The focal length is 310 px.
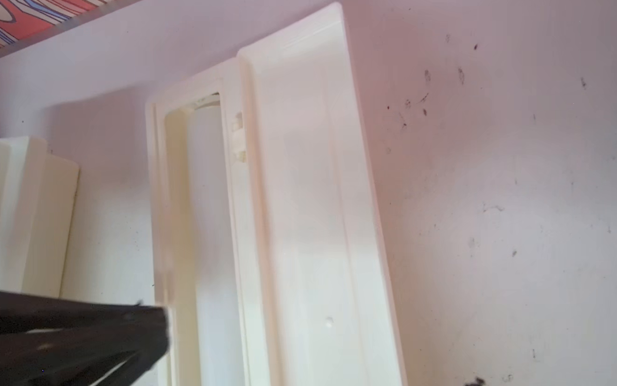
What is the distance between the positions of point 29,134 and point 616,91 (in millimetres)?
656

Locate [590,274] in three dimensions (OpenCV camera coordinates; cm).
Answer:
(17.9, 4.8, 19.0)

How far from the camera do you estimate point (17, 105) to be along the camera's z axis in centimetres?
49.7

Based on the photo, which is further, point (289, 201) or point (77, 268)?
point (77, 268)

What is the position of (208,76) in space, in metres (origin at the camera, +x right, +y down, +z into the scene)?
(-0.082, -0.088, 0.270)

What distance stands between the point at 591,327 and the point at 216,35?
40.5cm

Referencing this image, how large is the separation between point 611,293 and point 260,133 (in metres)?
0.249

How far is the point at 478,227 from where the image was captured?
220 millimetres

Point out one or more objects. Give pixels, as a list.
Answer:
- glossy white plastic wrap roll (216, 284)

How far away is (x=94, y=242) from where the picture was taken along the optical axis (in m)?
0.370

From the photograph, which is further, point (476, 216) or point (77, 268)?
point (77, 268)

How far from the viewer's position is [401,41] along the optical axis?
0.273 m

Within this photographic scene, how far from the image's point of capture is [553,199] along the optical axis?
0.206 metres

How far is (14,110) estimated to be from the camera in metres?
0.499

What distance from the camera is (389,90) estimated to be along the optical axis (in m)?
0.267

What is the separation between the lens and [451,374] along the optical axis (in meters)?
0.206

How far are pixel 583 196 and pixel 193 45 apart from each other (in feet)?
1.264

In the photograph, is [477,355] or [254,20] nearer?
[477,355]
